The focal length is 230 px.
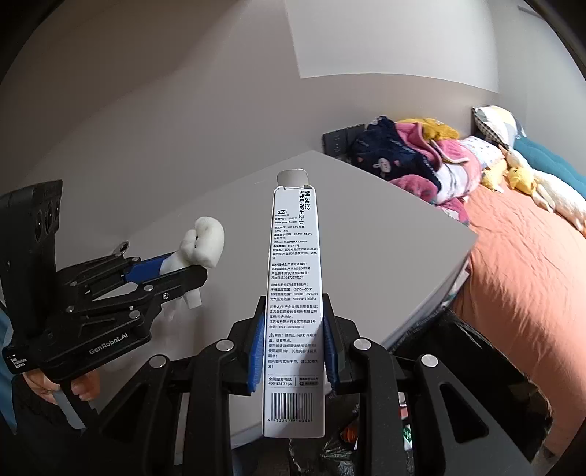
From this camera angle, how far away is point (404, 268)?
0.271 meters

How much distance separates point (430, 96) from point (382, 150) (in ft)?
1.921

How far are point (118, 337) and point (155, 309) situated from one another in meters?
0.034

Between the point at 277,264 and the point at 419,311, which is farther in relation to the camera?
the point at 419,311

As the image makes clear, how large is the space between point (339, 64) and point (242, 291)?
63.8 cm

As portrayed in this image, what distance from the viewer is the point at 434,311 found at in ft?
1.010

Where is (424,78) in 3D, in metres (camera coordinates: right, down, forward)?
(0.559, -0.724, 0.640)

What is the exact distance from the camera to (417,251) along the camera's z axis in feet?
0.940

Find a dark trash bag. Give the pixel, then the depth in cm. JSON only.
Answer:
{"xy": [458, 366], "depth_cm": 27.1}

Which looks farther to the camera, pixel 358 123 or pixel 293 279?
pixel 358 123

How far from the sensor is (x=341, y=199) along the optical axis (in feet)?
1.325

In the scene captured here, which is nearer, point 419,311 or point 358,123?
point 419,311

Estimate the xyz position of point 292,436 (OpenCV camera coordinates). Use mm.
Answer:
(-1, 83, 72)

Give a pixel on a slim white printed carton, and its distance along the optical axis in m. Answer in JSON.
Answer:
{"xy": [295, 293], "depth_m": 0.106}

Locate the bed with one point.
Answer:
(531, 275)

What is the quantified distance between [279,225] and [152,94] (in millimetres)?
456

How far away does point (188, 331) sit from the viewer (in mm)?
259

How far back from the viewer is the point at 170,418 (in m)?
0.049

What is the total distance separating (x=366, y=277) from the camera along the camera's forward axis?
0.901 ft

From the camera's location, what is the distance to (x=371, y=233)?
0.328 m
